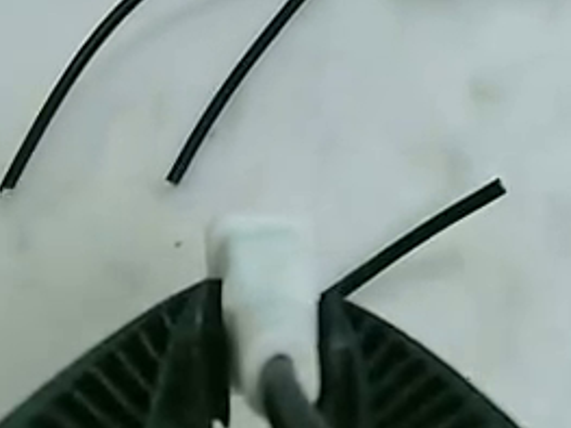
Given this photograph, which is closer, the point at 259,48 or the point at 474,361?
the point at 474,361

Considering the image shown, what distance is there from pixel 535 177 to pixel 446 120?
0.025m

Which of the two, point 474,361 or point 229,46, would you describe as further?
point 229,46

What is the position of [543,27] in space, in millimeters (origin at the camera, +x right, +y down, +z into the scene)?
(63, -45, 235)

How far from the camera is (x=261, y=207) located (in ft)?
0.751

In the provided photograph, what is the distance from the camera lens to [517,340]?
204 mm

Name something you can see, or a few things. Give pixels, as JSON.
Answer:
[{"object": "plug", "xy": [259, 266]}]

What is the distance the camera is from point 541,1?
0.782 feet

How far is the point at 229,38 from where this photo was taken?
0.824 ft

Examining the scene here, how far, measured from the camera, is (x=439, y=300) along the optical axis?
211mm

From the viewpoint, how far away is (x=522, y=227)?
0.215 metres

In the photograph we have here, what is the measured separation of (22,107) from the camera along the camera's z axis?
255 millimetres

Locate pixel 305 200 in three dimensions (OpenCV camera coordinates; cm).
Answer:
(0.5, -0.3, 22.7)

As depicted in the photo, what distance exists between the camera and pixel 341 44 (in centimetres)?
24.4

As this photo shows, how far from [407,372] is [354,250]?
10.7 cm

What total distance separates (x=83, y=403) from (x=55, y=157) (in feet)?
0.488

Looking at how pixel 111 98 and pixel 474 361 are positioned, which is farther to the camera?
pixel 111 98
